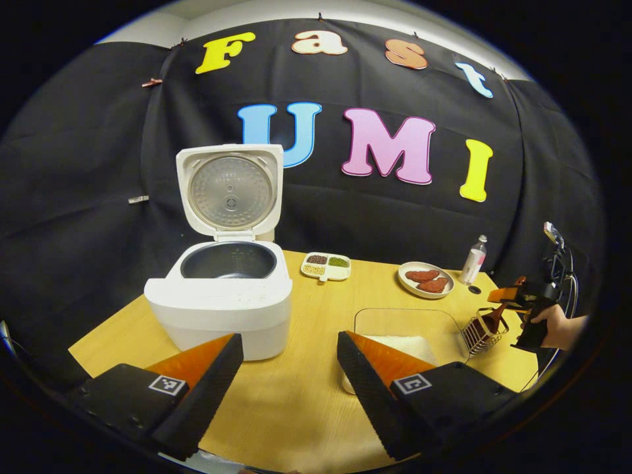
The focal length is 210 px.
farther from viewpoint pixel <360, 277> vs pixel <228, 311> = pixel <360, 277>
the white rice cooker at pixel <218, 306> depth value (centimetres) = 22.5
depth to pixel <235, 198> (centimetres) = 44.6
